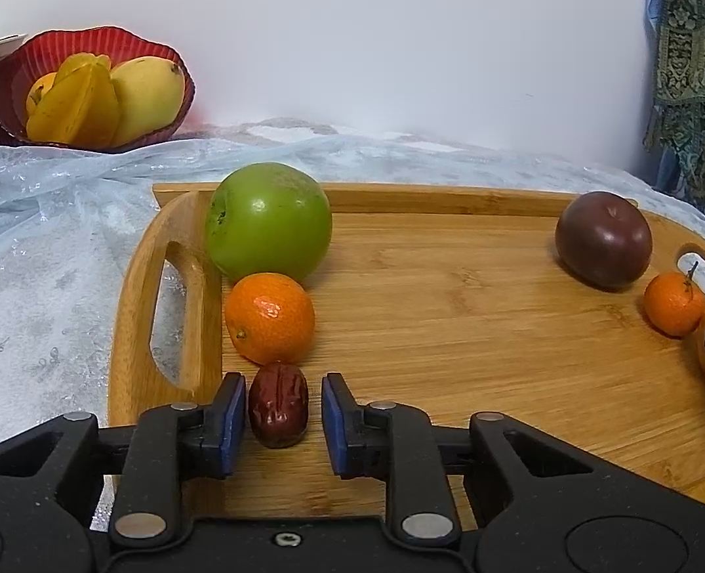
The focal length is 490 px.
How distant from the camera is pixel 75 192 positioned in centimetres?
29.8

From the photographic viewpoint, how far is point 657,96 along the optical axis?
0.61 metres

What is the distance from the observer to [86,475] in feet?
0.26

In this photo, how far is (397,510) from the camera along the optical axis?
67 millimetres

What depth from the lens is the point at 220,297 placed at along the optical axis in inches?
8.73

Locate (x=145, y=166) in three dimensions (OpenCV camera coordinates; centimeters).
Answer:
(-15.4, -9.0, 33.6)

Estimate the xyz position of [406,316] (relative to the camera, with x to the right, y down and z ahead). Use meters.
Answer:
(0.025, 0.014, 0.229)

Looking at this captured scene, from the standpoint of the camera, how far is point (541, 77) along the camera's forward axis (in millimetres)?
632

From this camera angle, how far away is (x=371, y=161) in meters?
0.45

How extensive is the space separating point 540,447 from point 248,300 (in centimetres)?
11.7

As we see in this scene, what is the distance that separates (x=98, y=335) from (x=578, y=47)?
0.72 m

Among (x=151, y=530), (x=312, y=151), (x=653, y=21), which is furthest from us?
(x=653, y=21)

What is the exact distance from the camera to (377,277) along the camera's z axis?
0.830ft

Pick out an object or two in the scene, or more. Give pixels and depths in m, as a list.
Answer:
- wooden tray [454, 338]: 0.220 m
- red bowl [93, 82]: 0.330 m
- red date [278, 405]: 0.153 m
- green apple [268, 221]: 0.202 m

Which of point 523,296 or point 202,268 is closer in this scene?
point 202,268

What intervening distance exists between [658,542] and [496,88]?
679 millimetres

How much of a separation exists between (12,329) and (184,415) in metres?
0.16

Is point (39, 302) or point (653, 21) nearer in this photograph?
point (39, 302)
